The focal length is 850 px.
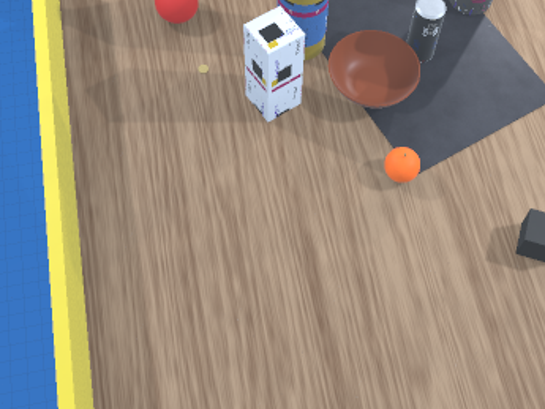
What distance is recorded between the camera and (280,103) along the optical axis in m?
1.444

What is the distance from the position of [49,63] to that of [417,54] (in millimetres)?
625

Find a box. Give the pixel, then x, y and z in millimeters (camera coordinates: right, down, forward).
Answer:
(274, 62), at (2, -221, 1324)

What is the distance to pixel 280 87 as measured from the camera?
140.0cm

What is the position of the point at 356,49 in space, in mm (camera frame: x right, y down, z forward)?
(149, -277, 1511)

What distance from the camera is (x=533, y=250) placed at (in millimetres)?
1336

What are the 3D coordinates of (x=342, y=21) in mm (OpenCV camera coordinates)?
(129, -341, 1569)

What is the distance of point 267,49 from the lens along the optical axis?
4.258 ft

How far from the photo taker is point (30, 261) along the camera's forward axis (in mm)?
2318

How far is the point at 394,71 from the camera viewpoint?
1.510 metres

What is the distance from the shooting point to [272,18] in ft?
4.347

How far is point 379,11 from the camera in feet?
5.185

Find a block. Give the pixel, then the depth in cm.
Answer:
[541,236], 131.7 cm
